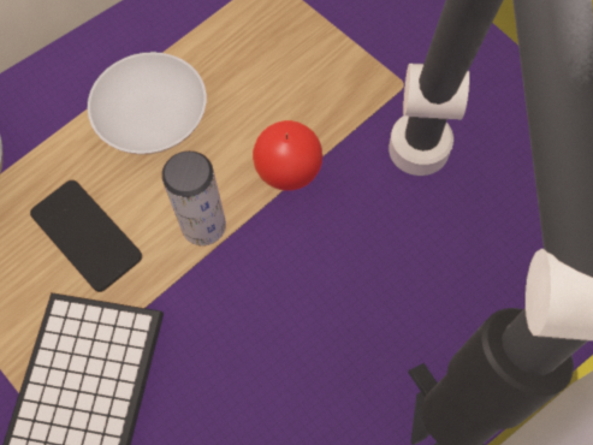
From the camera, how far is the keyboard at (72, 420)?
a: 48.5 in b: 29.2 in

b

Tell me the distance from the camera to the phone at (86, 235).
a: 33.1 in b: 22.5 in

a

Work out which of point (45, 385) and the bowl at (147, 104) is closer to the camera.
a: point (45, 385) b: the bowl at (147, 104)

a

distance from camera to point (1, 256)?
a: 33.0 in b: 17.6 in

a

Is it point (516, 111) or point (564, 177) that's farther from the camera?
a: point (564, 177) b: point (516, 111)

b

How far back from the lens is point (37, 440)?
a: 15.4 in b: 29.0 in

b

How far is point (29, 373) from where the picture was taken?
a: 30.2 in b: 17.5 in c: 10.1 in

a

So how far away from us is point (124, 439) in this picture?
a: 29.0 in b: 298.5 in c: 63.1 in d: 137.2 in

a

